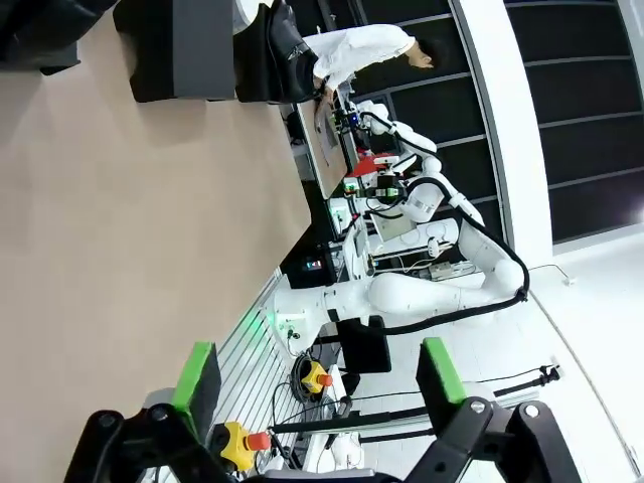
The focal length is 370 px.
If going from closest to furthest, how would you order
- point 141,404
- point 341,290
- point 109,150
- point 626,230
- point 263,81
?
point 141,404, point 109,150, point 263,81, point 341,290, point 626,230

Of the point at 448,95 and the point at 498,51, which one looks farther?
the point at 448,95

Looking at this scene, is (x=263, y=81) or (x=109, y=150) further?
(x=263, y=81)

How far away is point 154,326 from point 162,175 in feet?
0.679

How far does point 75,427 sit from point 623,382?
10.733 feet

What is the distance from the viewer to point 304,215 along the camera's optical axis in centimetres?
110.3

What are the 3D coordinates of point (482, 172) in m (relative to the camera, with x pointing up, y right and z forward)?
(0.980, 2.118, 4.420)

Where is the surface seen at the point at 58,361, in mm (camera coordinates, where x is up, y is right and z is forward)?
(-101, -231, 251)

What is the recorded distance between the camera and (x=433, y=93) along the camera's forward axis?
427.6 centimetres

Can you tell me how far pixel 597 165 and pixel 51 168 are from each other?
5.292 meters

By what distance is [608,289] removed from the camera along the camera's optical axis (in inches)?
121.76

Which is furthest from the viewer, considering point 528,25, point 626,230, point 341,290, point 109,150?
point 626,230

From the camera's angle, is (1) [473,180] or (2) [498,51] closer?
(2) [498,51]

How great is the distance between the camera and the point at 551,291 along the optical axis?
11.685ft

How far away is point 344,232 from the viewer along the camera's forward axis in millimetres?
2274

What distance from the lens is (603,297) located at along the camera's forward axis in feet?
9.948

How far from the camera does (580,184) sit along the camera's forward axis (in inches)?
152.93

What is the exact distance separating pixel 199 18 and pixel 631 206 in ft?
18.195

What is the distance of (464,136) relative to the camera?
14.295 feet

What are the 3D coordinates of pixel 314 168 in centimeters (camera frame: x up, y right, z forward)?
(43.8, -3.9, 200.4)

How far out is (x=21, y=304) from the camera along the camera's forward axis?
22.7 cm

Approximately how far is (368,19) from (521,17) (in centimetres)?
200.9

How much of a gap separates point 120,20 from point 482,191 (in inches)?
188.94
